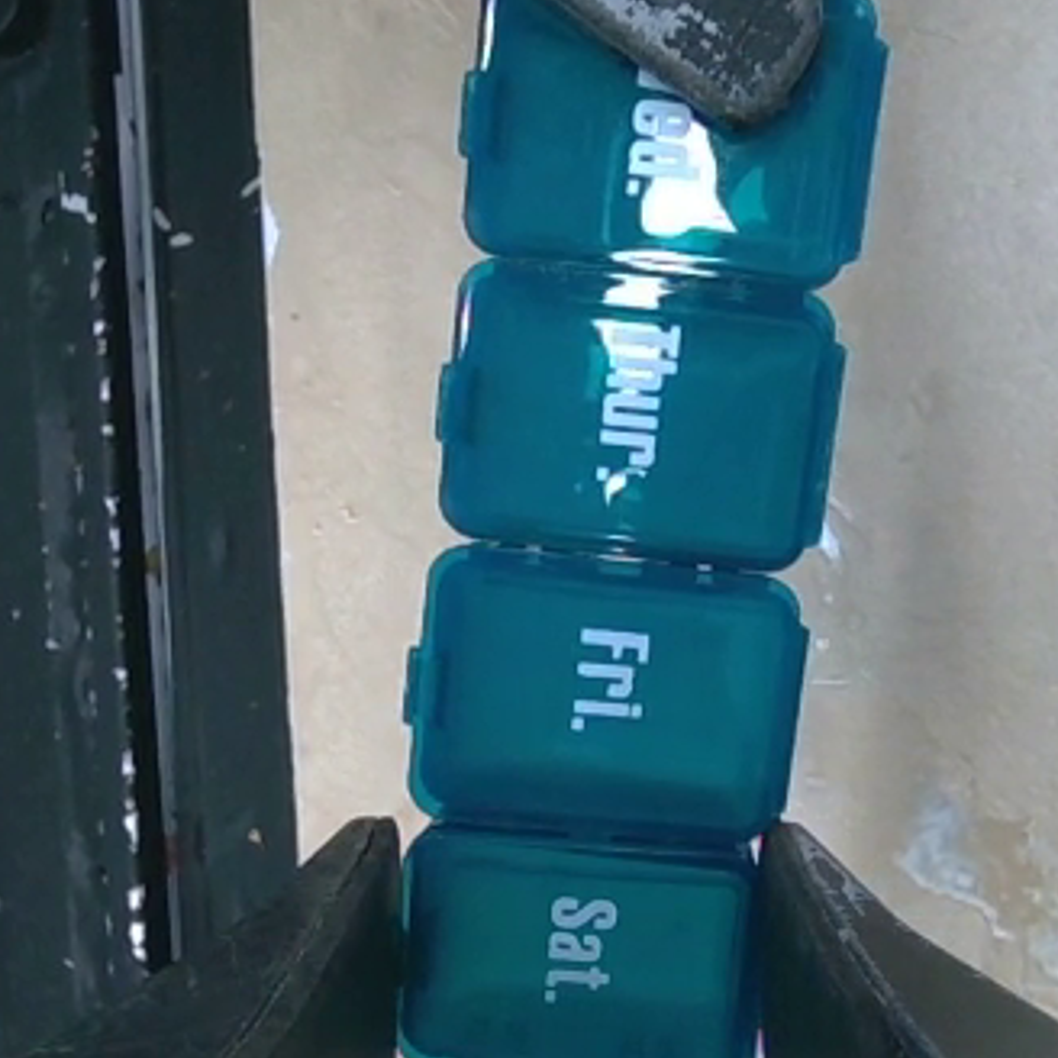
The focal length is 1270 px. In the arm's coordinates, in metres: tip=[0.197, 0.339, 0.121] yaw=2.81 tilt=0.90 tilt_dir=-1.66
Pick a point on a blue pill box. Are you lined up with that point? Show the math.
Blue pill box: pixel (582, 966)
Going straight down, the gripper lands at: (584, 849)
Error right in the picture ≈ 0.005 m
Error up in the picture ≈ -0.010 m
Picture right, in the arm's axes = (cos(yaw), sin(yaw)) = (cos(2.81), sin(2.81)) = (-0.946, 0.326)
Picture up, in the arm's axes = (-sin(yaw), cos(yaw)) = (-0.326, -0.946)
Move = error right × picture right + error up × picture up = 0.005 × (-0.946, 0.326) + (-0.010) × (-0.326, -0.946) = (-0.001, 0.011) m
New position = tip + move = (0.197, 0.339) + (-0.001, 0.011) = (0.196, 0.350) m
Distance to move = √((-0.001)² + 0.011²) = 0.011 m
Lined up (within 0.02 m)? 0.011 < 0.02, so yes
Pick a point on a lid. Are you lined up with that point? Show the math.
Lid: pixel (646, 417)
Going straight down, the gripper lands at: (584, 849)
Error right in the picture ≈ 0.012 m
Error up in the picture ≈ 0.045 m
Picture right, in the arm's axes = (cos(yaw), sin(yaw)) = (cos(2.81), sin(2.81)) = (-0.946, 0.326)
Picture up, in the arm's axes = (-sin(yaw), cos(yaw)) = (-0.326, -0.946)
Move = error right × picture right + error up × picture up = 0.012 × (-0.946, 0.326) + 0.045 × (-0.326, -0.946) = (-0.026, -0.039) m
New position = tip + move = (0.197, 0.339) + (-0.026, -0.039) = (0.171, 0.300) m
Distance to move = √((-0.026)² + (-0.039)²) = 0.047 m
Lined up (within 0.02 m)? 0.047 ≥ 0.02, so no
